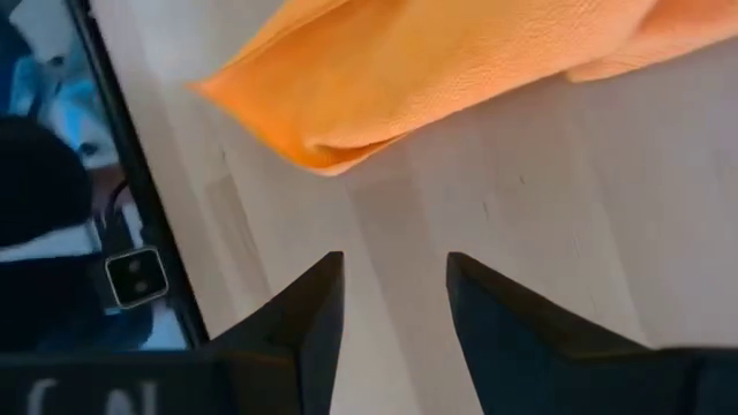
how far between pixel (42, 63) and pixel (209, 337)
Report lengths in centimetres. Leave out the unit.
30.4
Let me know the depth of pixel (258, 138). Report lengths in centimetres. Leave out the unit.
27.6
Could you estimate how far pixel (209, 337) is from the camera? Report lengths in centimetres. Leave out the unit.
34.3
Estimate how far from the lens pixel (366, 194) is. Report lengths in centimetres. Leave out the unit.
24.8
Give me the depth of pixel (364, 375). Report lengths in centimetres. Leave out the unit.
27.6
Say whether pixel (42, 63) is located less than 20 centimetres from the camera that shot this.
no
